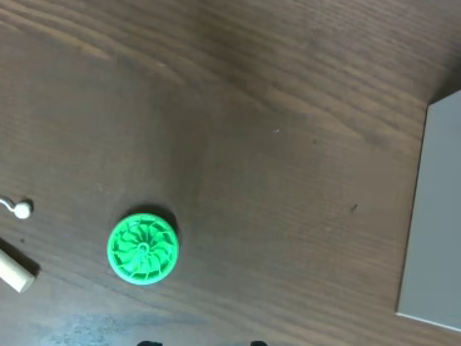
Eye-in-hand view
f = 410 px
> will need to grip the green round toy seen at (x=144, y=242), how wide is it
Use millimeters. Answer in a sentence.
The breadth of the green round toy seen at (x=144, y=242) is about 51 mm.
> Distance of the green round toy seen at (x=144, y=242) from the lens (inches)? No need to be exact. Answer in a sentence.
The green round toy seen at (x=144, y=242) is at a depth of 12 in.
